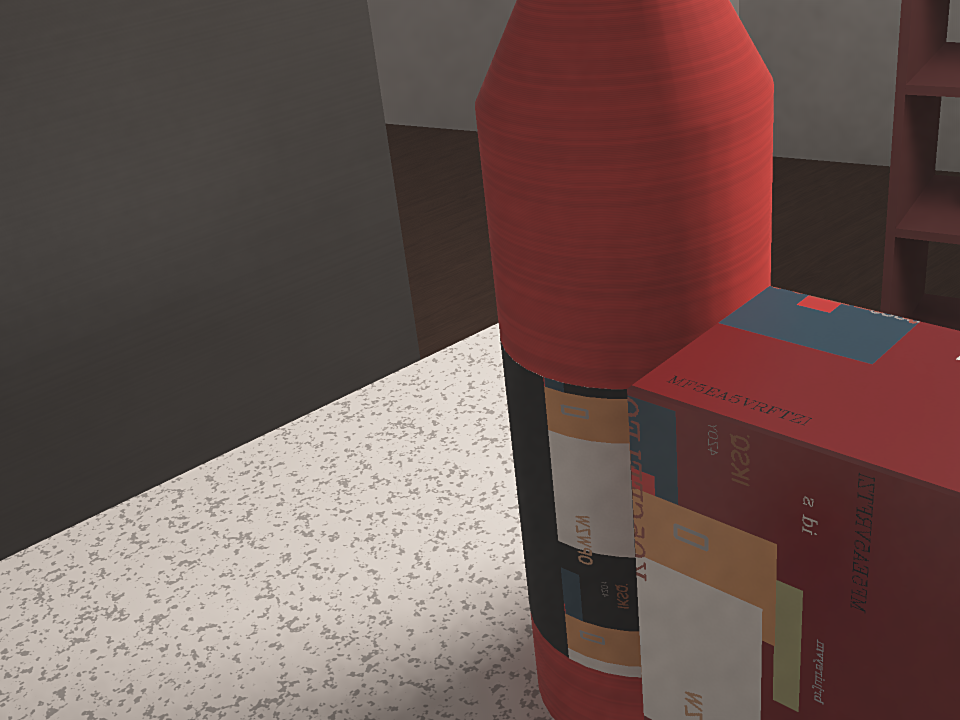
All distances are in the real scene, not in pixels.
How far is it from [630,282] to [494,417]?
317 mm

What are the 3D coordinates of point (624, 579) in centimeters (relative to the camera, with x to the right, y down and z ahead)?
(4.7, 7.2, 37.2)

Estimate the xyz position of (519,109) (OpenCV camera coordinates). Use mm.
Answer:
(11, -69, 313)

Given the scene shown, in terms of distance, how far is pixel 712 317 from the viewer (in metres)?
0.33

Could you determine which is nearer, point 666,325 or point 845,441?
point 845,441

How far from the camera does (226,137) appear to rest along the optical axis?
753mm

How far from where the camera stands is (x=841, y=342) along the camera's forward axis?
269 millimetres

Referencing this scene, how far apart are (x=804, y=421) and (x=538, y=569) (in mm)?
175

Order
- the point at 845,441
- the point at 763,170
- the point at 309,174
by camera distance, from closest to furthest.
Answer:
the point at 845,441
the point at 763,170
the point at 309,174

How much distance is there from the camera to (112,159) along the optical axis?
70.8 cm

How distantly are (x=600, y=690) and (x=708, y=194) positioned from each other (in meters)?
0.19

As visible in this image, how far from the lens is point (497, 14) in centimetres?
403.1

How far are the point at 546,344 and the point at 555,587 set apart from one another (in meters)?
0.10

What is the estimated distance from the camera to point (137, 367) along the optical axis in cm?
76.3

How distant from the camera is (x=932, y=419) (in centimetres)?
23.6

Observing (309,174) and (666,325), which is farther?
(309,174)

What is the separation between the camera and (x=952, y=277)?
281.5 centimetres

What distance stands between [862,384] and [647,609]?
0.269 feet

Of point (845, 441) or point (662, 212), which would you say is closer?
point (845, 441)

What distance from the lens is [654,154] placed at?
0.30 m

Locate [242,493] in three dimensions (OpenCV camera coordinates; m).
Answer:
(-0.123, 0.069, 0.590)

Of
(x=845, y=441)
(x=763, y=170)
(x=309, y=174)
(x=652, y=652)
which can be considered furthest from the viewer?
(x=309, y=174)

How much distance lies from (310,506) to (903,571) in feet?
1.26
